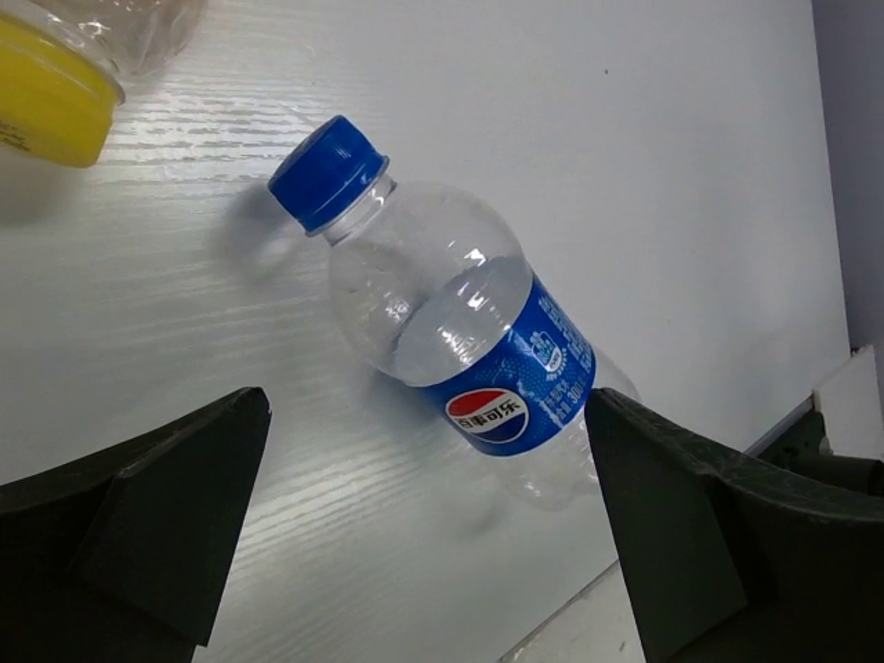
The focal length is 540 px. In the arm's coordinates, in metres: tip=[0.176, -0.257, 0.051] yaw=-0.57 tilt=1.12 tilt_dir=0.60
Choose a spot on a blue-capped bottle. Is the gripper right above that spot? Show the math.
Blue-capped bottle: at (439, 300)
Spot straight below the gripper: (342, 396)
Offset right in the image ≈ 0.004 m
Offset up in the image ≈ 0.027 m
Image right, in the arm's axes = (cos(yaw), sin(yaw)) = (cos(-0.57), sin(-0.57)) = (0.842, -0.540)
Image up, in the arm's axes = (-sin(yaw), cos(yaw)) = (0.540, 0.842)
Move = offset right × image right + offset up × image up = 0.004 × (0.842, -0.540) + 0.027 × (0.540, 0.842) = (0.018, 0.021) m
New position = tip + move = (0.176, -0.257) + (0.018, 0.021) = (0.194, -0.236) m
Distance to move = √(0.018² + 0.021²) = 0.028 m
Lined up (within 0.02 m)? 0.028 ≥ 0.02, so no
